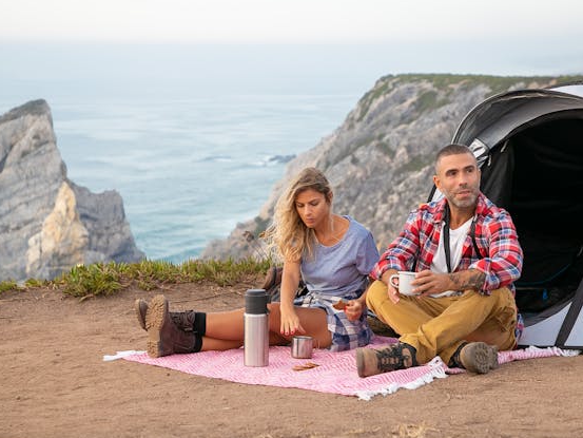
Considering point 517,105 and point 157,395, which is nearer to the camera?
point 157,395

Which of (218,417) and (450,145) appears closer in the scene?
(218,417)

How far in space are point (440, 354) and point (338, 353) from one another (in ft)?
2.88

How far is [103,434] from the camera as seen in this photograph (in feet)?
13.3

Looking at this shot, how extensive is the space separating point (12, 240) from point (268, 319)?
36308 millimetres

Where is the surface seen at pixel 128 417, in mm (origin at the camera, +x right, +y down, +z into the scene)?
(-823, 998, 4438)

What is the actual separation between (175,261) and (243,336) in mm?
3238

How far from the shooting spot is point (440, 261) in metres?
5.72

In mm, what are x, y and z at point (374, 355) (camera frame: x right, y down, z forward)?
(485, 792, 5110)

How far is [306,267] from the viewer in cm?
601

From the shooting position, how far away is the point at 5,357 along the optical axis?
6384 millimetres

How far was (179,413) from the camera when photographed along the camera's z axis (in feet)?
14.8

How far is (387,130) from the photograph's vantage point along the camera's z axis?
127ft

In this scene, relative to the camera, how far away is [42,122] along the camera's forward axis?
3996cm

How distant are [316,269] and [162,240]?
39.3 meters

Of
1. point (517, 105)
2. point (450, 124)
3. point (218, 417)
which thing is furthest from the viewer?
point (450, 124)

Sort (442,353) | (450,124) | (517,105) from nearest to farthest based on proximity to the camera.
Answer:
1. (442,353)
2. (517,105)
3. (450,124)

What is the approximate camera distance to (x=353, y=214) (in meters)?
35.2

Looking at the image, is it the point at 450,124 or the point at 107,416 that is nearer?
the point at 107,416

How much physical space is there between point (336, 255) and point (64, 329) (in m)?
2.59

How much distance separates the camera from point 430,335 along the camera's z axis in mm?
5214

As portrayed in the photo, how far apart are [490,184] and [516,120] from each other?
0.62 metres

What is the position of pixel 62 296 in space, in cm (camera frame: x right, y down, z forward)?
(-215, 72, 829)
